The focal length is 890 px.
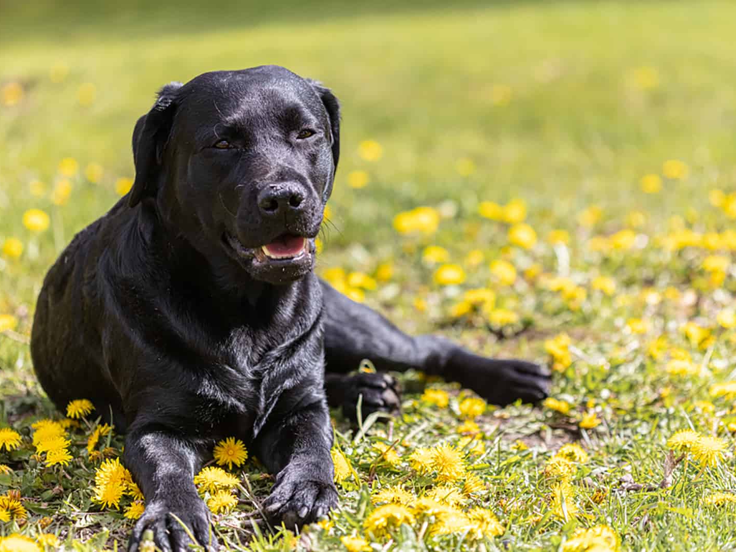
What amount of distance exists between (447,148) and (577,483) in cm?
534

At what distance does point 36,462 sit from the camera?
290 centimetres

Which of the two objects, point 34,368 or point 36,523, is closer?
point 36,523

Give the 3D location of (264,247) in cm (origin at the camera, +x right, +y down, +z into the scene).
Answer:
(-32, -9, 272)

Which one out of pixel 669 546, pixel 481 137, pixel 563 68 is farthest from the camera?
pixel 563 68

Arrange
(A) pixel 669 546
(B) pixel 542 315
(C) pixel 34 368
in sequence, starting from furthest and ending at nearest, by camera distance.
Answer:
(B) pixel 542 315 → (C) pixel 34 368 → (A) pixel 669 546

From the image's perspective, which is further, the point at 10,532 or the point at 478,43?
the point at 478,43

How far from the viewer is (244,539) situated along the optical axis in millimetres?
2510

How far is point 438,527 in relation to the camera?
2.22 metres

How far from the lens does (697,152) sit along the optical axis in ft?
24.3

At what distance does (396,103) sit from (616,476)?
6603 mm

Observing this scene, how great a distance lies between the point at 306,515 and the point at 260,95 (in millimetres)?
1315

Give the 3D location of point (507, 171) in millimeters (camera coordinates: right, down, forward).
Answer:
(1143, -855, 7272)

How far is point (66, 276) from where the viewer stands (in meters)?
3.41

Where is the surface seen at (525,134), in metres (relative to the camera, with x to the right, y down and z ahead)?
(1.46, -1.31, 8.22)

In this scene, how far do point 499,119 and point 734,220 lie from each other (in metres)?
3.22

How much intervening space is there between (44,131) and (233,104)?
5.79 m

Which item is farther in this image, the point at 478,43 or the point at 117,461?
the point at 478,43

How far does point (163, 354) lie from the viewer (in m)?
2.83

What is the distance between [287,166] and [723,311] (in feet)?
8.45

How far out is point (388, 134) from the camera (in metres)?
8.27

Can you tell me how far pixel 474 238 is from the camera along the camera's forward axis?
590 cm

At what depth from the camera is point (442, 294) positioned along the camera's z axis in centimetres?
512
